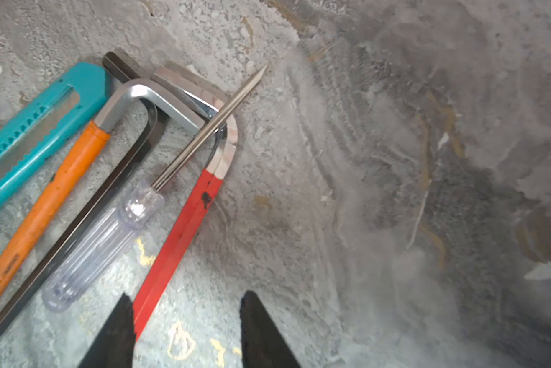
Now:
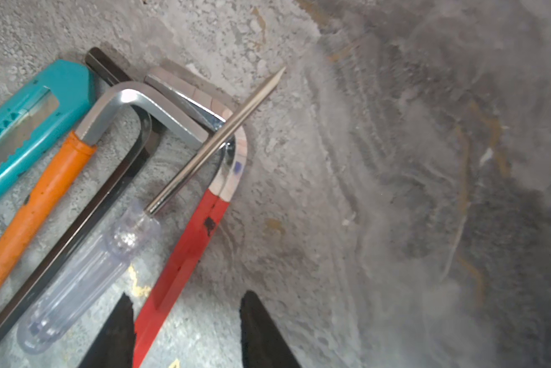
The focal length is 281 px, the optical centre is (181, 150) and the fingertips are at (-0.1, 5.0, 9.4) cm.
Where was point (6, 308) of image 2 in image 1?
[30, 276]
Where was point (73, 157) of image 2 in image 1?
[93, 141]
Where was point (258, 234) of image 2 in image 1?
[249, 210]
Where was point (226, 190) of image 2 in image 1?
[220, 169]
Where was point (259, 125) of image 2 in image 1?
[248, 116]
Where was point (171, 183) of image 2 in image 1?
[173, 164]
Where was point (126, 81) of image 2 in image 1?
[136, 78]
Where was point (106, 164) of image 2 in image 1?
[118, 150]
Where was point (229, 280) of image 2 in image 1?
[224, 250]
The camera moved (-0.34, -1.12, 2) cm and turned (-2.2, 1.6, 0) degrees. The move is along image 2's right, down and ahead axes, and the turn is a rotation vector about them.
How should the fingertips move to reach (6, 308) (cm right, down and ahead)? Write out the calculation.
Match in image 1: (30, 276)
Lens distortion: small
With the camera's turn undone = (30, 276) rotated by (2.2, -1.6, 0) degrees = (22, 265)
Disparity in y = 265 − 308 = -43 px
Pixels from centre = 265 − 150 = 115 px
Depth = (focal length × move down − pixels from centre × move ahead) ÷ disparity = (281 × (-1.12) − 115 × 2) ÷ (-43) = (-314.72 − 230) ÷ (-43) = -544.72 ÷ (-43) = 12.7 cm
Right of the camera ≈ -7.9 cm
Down from the camera ≈ 6.7 cm
From the fingertips = (right, down, depth) − fingertips = (-7.9, 6.7, 12.7) − (-0.1, 5.0, 9.4) = (-7.8, 1.7, 3.3) cm
Between the fingers? no
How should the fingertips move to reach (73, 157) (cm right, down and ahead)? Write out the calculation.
Match in image 1: (93, 141)
Lens distortion: small
With the camera's turn undone = (93, 141) rotated by (2.2, -1.6, 0) degrees = (84, 130)
Disparity in y = 130 − 157 = -27 px
Pixels from centre = 130 − 150 = -20 px
Depth = (focal length × move down − pixels from centre × move ahead) ÷ disparity = (281 × (-1.12) − (-20) × 2) ÷ (-27) = (-314.72 − (-40)) ÷ (-27) = -274.72 ÷ (-27) = 10.2 cm
Right of the camera = (x − centre x) × depth ÷ focal length = (73 − 181) × 10.2 ÷ 281 = -3.9 cm
Down from the camera = (y − centre y) × depth ÷ focal length = (157 − 150) × 10.2 ÷ 281 = 0.3 cm
From the fingertips = (right, down, depth) − fingertips = (-3.9, 0.3, 10.2) − (-0.1, 5.0, 9.4) = (-3.8, -4.7, 0.8) cm
Between the fingers? no
